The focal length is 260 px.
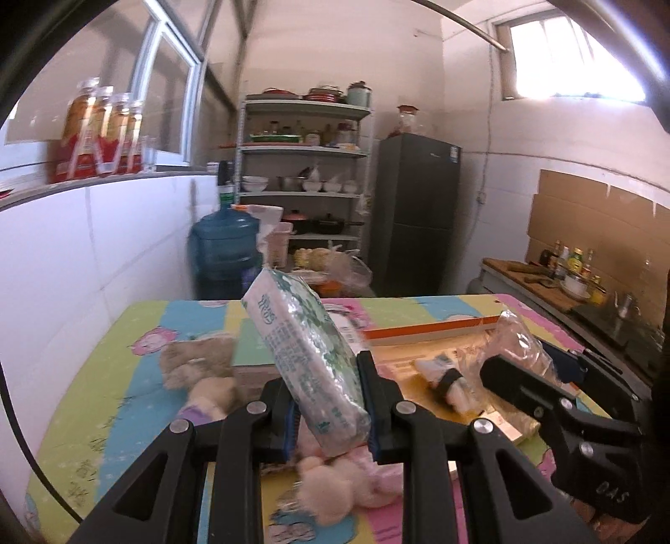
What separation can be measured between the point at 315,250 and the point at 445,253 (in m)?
1.278

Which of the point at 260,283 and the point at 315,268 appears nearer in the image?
the point at 260,283

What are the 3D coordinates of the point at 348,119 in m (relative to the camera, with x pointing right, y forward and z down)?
(0.138, 1.881, -1.516)

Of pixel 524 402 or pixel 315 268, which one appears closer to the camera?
pixel 524 402

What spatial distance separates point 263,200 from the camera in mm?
1962

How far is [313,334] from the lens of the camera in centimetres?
9.0

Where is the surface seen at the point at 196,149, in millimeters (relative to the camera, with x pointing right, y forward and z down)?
(-637, 942, -668)

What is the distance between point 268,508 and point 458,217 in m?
2.394

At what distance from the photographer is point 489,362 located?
102mm

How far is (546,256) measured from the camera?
1.162 meters

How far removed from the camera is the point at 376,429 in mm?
70

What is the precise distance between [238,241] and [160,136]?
0.530 metres

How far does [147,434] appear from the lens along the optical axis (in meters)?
0.187

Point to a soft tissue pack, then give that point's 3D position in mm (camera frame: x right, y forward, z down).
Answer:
[304, 357], at (-9, 82, 22)

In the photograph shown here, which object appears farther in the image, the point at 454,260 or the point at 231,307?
the point at 454,260

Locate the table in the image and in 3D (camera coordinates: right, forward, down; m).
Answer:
[126, 384], at (-0.271, 0.240, 0.121)

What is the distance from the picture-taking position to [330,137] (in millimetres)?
1918

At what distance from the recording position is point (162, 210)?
0.587 m

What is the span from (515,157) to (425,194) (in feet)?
2.628

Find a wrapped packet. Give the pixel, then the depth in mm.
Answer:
[443, 377], 270 mm
